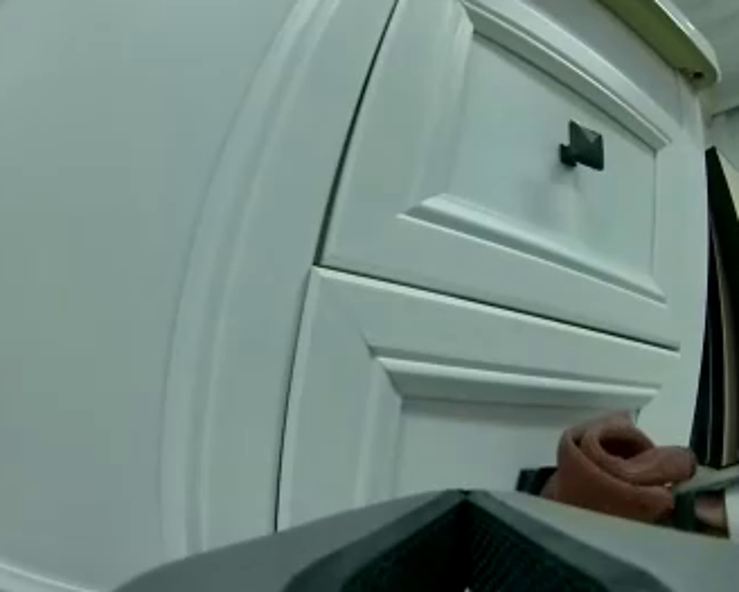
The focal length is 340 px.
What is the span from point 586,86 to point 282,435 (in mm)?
305

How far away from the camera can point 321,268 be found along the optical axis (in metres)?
0.153

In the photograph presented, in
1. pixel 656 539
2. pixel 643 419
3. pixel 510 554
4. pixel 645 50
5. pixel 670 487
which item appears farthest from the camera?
pixel 645 50

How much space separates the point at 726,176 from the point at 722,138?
116.6 centimetres

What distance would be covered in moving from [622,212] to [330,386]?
0.790ft

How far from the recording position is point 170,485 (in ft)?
0.437

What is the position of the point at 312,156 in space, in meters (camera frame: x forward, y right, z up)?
(0.158, -0.028, 0.065)

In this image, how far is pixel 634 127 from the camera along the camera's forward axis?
215mm

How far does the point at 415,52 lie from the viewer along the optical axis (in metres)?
0.174

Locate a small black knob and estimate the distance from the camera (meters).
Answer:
(582, 147), 0.183 meters

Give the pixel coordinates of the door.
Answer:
(75, 241)

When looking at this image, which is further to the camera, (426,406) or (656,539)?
(426,406)

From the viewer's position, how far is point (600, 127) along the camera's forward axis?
0.691 feet

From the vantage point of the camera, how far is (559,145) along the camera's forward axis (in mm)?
200

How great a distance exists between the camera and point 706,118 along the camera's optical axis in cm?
171.5

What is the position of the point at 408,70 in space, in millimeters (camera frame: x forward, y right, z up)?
(172, 17, 126)

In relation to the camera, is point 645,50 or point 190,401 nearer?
point 190,401

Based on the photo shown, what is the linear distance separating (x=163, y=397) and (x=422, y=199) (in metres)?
0.150

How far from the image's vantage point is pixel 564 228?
0.195 meters
